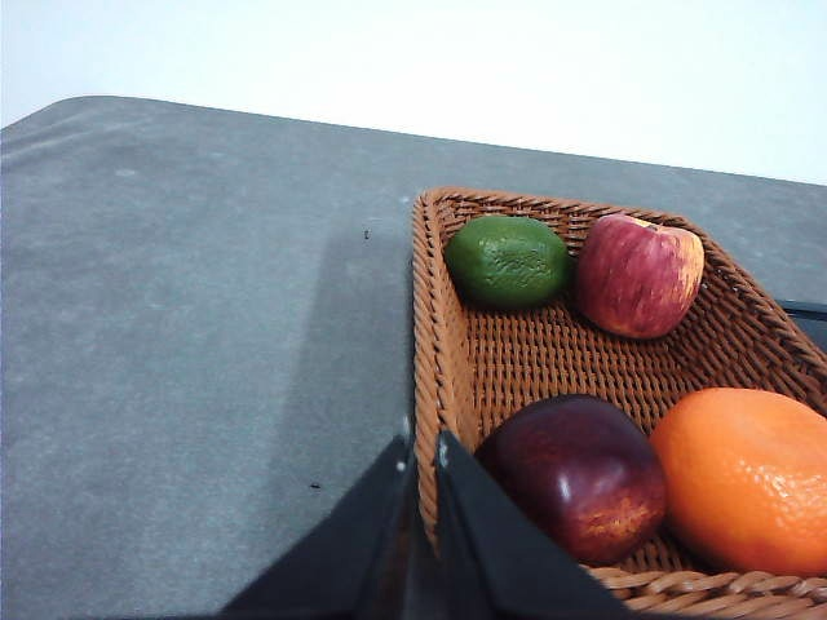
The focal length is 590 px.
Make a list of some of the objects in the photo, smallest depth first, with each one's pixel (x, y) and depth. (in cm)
- red apple: [576, 466]; 19.4 cm
- orange fruit: [744, 469]; 20.6 cm
- brown wicker basket: [473, 370]; 32.0 cm
- red apple: [636, 278]; 33.0 cm
- green avocado: [505, 262]; 34.5 cm

